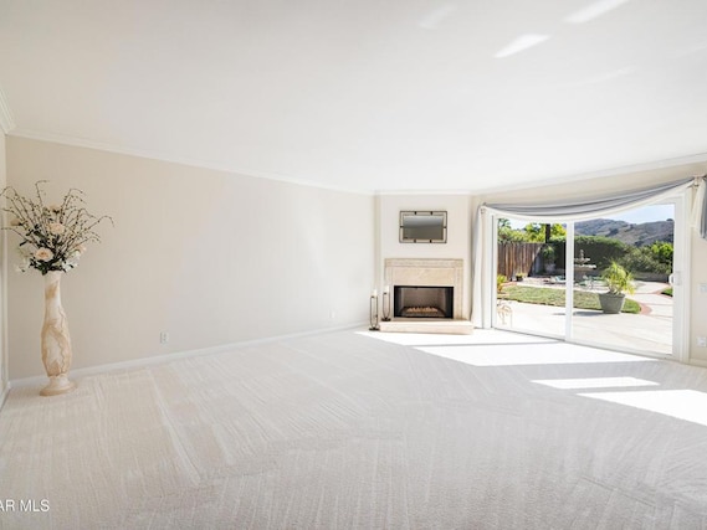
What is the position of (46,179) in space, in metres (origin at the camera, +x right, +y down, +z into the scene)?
(-2.96, -0.83, 3.53)

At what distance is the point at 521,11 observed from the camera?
1.71 metres

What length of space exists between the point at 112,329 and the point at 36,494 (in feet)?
7.25

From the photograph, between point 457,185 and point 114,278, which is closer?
point 114,278

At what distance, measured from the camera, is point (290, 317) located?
17.8 feet

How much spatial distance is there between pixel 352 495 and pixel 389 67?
2478 mm

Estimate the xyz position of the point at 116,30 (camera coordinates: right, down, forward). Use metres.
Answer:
(-1.25, -1.23, 1.91)

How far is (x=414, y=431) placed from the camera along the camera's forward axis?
2.60 meters

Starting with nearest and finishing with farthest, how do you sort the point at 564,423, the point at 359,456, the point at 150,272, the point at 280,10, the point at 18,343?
the point at 280,10 → the point at 359,456 → the point at 564,423 → the point at 18,343 → the point at 150,272

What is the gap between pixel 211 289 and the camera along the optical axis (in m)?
4.62

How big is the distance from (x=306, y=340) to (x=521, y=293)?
366cm

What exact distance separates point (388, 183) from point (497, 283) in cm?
259

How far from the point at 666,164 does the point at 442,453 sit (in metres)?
4.52

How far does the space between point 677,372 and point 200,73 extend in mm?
5370

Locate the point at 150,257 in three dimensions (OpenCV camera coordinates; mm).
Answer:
(-2302, -84, 4142)

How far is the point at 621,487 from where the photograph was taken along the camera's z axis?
6.43 feet

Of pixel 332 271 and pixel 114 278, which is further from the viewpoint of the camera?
pixel 332 271

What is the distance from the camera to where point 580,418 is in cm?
278

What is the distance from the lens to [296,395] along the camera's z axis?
3.28 metres

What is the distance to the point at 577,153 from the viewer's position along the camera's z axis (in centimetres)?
404

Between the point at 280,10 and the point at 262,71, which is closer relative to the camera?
the point at 280,10

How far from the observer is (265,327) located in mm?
5148

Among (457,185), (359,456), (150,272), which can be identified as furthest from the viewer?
(457,185)
